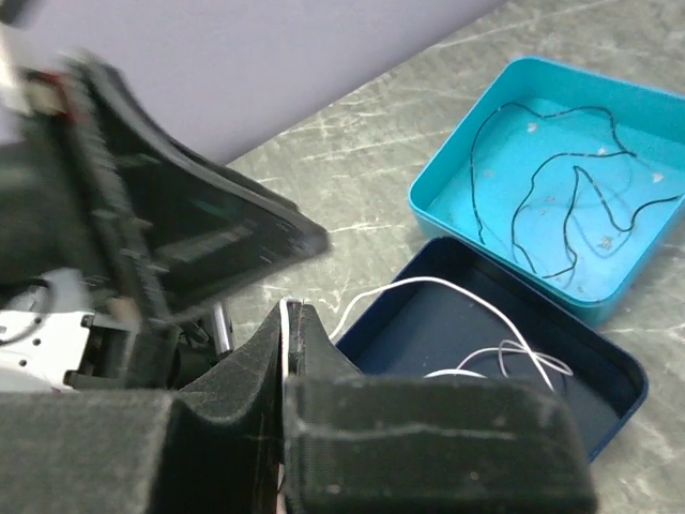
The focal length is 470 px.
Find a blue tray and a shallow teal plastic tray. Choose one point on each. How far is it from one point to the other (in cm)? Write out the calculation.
Blue tray: pixel (421, 327), depth ~ 42.2 cm
Shallow teal plastic tray: pixel (565, 129), depth ~ 44.0 cm
Offset in the image plane ~ 23.4 cm
Depth offset = 44.0 - 42.2 = 1.8 cm
Distance = sqrt(offset in the image plane**2 + depth offset**2) = sqrt(23.4**2 + 1.8**2) = 23.5 cm
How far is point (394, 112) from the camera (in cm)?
53.8
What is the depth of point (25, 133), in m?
0.153
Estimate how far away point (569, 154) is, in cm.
42.8
